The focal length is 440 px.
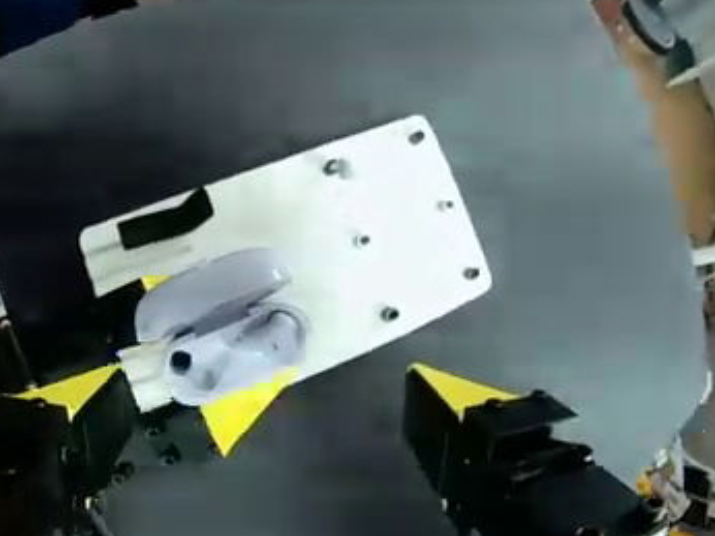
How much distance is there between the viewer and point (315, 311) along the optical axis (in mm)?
322

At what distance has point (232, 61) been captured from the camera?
0.322m

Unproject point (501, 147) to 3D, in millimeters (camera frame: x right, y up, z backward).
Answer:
(140, 109, -391)

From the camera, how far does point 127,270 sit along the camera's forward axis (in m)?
0.282

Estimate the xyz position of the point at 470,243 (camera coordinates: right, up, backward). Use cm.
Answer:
(9.6, 1.9, -36.5)

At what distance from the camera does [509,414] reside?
0.082 m

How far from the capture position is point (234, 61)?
0.322 metres

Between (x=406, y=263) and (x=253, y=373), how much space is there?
229 mm

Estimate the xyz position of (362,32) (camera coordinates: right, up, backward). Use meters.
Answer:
(0.011, 0.213, -0.359)

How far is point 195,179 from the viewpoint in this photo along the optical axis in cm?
30.8

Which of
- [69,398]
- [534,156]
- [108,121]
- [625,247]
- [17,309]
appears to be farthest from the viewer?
[625,247]

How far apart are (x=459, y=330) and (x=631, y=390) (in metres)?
0.271

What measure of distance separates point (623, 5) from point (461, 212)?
1.505 metres

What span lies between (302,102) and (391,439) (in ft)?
0.933

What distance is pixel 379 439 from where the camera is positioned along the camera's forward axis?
0.336m

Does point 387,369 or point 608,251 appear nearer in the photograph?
point 387,369

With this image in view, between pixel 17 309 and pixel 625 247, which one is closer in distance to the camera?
pixel 17 309

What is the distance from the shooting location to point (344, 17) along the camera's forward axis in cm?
35.5

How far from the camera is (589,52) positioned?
45.7 centimetres

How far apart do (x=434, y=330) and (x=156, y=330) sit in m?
0.276

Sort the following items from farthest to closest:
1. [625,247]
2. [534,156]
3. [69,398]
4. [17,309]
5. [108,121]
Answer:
[625,247], [534,156], [108,121], [17,309], [69,398]

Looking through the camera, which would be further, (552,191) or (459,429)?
(552,191)

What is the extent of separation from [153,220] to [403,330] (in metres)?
0.203
